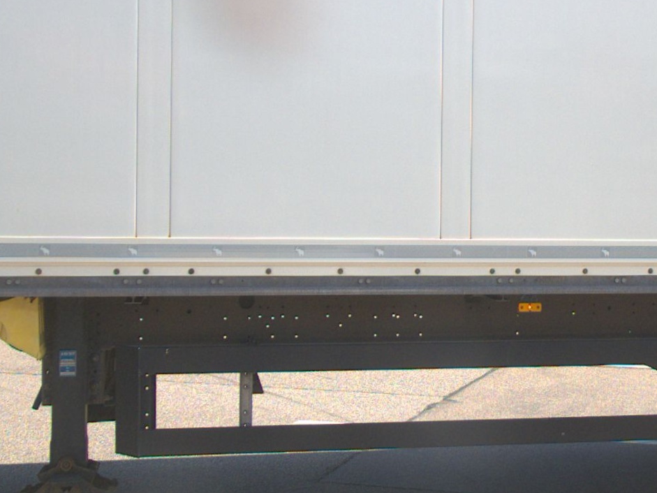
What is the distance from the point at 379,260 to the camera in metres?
4.74

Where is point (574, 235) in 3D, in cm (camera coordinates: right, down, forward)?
(111, -5, 500)

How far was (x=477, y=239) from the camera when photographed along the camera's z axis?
4953 millimetres

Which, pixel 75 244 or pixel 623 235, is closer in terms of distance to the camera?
pixel 75 244

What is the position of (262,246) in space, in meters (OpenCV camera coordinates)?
(-0.26, 0.00, 4.55)

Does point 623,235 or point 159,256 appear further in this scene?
point 623,235

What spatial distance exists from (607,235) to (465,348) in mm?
2227

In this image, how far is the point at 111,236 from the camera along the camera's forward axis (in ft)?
15.8

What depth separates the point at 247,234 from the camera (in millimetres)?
4859

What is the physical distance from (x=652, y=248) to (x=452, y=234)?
2.87 ft

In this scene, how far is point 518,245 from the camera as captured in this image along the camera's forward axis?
15.2 feet

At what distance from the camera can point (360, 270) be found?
490 centimetres

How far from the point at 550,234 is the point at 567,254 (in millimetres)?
335

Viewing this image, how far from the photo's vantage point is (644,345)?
23.9 ft

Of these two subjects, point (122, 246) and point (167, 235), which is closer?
point (122, 246)

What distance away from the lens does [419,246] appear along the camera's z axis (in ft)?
15.2

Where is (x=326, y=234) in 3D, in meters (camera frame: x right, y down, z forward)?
(-0.01, -0.05, 4.86)

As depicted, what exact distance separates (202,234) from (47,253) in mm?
666

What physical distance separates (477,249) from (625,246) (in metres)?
0.64

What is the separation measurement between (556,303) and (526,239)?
355 mm

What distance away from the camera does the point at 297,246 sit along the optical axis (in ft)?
15.0
